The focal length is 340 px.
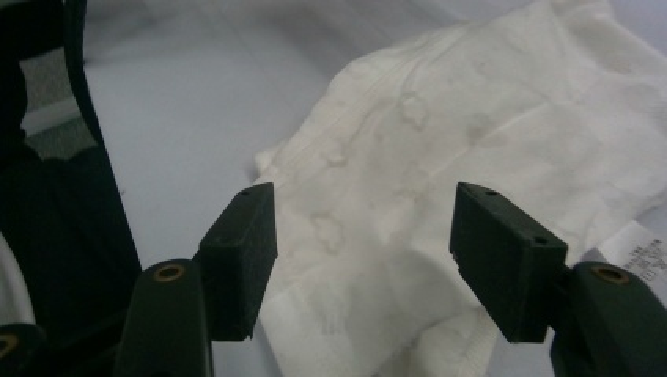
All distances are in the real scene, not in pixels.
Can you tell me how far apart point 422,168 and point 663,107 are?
143mm

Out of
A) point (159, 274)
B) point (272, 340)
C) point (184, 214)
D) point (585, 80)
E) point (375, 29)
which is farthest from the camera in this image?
point (375, 29)

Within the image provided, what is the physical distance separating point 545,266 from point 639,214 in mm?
137

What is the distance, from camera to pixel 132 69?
9.47 inches

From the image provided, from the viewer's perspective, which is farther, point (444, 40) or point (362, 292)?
point (444, 40)

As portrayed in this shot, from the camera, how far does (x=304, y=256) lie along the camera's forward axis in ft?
0.532

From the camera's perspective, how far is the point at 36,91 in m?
1.126

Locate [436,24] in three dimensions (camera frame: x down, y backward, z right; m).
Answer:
(-0.122, -0.252, 0.077)

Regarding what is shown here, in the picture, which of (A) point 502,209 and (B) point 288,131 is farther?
(B) point 288,131

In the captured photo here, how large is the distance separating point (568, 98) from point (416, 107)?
8.9 centimetres

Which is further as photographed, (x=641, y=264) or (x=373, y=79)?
(x=373, y=79)

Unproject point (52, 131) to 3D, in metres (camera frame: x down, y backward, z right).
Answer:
(-0.181, -1.056, -0.872)

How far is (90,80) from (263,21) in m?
0.130

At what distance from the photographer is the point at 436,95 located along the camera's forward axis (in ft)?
0.644

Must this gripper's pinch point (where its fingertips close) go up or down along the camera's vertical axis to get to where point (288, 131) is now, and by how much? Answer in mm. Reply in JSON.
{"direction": "up", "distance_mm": 42}

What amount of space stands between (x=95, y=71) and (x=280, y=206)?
0.598 ft

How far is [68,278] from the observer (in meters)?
0.239

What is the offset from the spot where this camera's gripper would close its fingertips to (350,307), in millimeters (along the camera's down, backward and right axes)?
(43, -36, -1)

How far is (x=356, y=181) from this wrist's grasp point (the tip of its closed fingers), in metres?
0.068

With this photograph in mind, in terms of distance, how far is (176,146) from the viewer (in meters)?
0.204

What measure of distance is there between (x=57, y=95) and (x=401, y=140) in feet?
4.445

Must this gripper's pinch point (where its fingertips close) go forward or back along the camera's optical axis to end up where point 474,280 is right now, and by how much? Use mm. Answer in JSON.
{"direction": "back", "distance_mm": 26}

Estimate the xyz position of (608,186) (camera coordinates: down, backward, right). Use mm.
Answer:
(-1, -167, 136)

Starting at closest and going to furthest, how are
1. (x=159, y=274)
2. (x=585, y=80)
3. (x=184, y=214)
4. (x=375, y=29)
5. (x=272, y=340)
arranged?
(x=159, y=274)
(x=272, y=340)
(x=184, y=214)
(x=585, y=80)
(x=375, y=29)

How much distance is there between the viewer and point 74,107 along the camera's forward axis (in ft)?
3.553

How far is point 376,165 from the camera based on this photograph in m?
0.180

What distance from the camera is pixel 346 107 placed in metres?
0.203
